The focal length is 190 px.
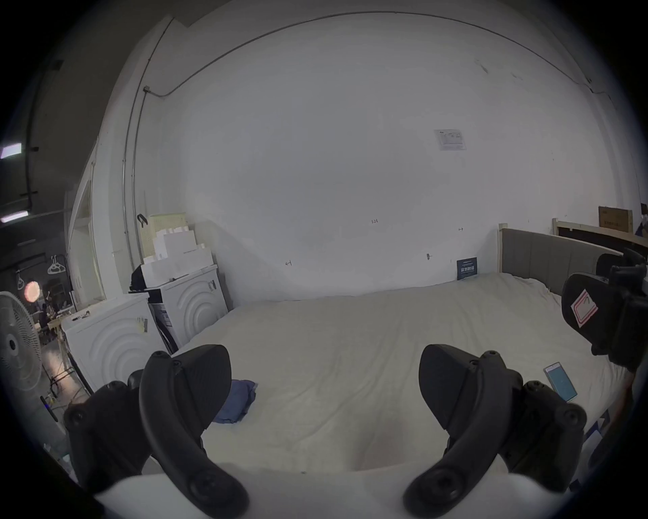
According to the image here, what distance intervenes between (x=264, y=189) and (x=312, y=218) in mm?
436

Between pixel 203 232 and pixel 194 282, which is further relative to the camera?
pixel 203 232

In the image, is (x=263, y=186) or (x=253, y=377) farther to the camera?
(x=263, y=186)

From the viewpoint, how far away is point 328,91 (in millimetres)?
1068

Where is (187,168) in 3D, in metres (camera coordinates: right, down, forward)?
(-1.313, -0.879, 1.409)

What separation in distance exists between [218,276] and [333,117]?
1.507 m

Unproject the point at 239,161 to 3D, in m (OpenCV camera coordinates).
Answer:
(-0.676, -0.790, 1.306)

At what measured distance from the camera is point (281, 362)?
0.670 metres

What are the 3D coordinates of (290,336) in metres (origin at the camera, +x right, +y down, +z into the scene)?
(-0.159, 0.360, 0.855)

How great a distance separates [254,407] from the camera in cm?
45.1

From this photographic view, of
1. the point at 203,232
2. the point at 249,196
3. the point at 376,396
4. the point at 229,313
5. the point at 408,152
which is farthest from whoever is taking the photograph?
the point at 203,232

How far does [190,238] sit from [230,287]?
0.555 meters

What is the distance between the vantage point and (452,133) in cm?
96.6

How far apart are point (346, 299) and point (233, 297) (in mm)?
1007

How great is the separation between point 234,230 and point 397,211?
4.043ft

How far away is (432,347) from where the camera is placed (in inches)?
3.23

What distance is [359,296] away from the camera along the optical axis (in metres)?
1.237

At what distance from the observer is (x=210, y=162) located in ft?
4.440

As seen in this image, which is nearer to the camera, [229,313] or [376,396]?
[376,396]

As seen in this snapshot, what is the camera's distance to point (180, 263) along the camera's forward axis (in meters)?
1.081

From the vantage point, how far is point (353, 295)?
4.374 ft

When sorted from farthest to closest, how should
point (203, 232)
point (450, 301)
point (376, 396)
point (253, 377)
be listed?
point (203, 232) > point (450, 301) > point (253, 377) > point (376, 396)

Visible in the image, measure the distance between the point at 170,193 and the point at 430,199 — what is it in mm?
2353
